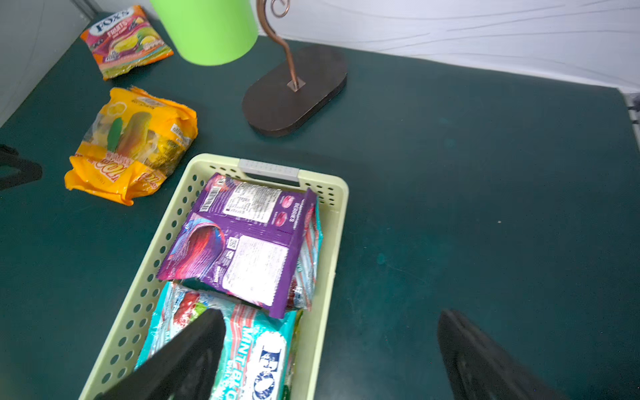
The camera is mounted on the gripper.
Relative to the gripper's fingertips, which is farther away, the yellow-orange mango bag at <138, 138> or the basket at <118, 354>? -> the yellow-orange mango bag
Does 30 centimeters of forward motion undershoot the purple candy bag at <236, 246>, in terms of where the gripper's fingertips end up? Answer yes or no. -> no
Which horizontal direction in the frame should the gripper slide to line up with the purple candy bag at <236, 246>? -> left
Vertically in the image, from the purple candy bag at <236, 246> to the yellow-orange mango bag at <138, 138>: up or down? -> up
